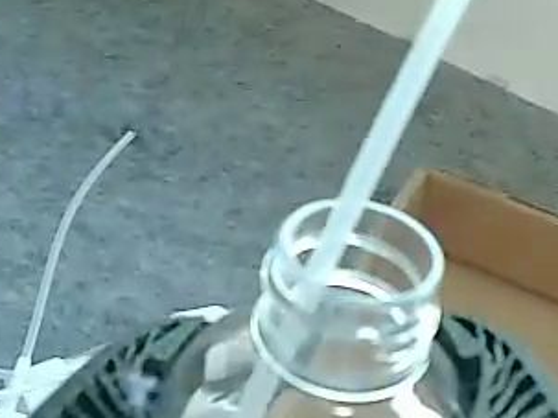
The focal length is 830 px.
Which one is farther, camera-wise: the spot at pixel 540,83 or the spot at pixel 146,146?
Answer: The spot at pixel 540,83
How far is the spot at pixel 197,406 from where the picture was taken? [centimeters]
Answer: 10.5 cm
Q: distance between the spot at pixel 197,406 and the spot at pixel 536,231? [centimeters]
Answer: 26.4 cm
Checking: how far is the spot at pixel 356,50 from my camera right now? [centimeters]
Answer: 50.3 cm
Not the pixel distance, the real one: how far is the spot at pixel 179,120 from the spot at pixel 540,83? [centimeters]
Answer: 21.5 cm
